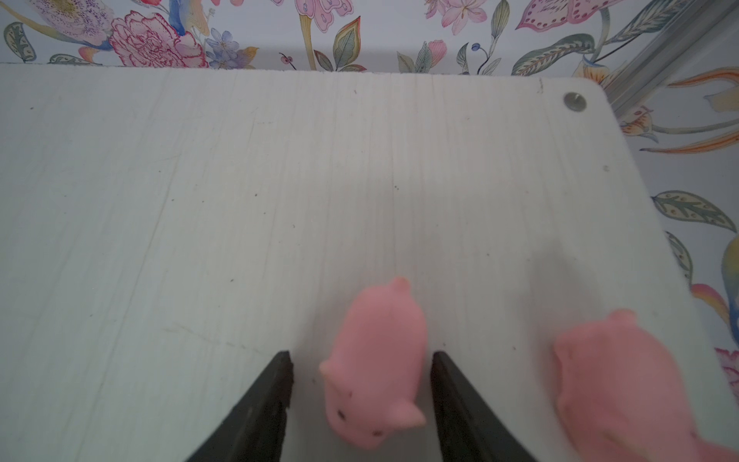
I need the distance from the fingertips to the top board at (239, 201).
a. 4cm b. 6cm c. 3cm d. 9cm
d.
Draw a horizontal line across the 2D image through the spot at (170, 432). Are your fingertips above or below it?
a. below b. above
b.
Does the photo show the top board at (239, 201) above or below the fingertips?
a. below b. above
b.
